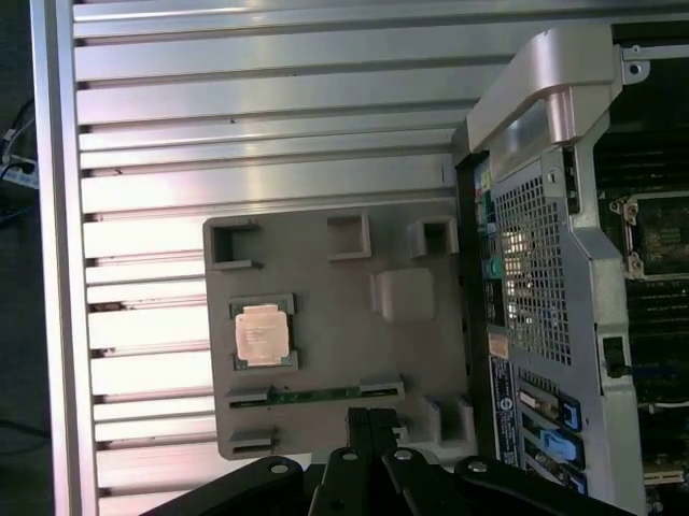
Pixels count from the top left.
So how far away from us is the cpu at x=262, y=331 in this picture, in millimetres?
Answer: 348 millimetres
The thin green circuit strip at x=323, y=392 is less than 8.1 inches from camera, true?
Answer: No
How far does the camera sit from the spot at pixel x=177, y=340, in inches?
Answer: 14.4 inches
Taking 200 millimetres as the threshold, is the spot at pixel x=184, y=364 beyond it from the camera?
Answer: Yes
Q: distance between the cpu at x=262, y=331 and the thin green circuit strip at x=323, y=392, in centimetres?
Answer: 7.2 centimetres
